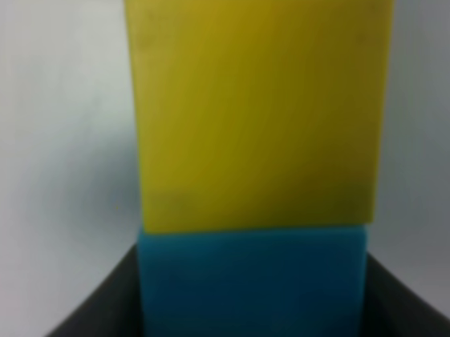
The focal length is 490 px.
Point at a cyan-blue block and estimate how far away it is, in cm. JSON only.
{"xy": [253, 281], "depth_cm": 9.8}
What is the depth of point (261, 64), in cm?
8.8
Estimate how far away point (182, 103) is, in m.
0.089
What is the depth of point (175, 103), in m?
0.089
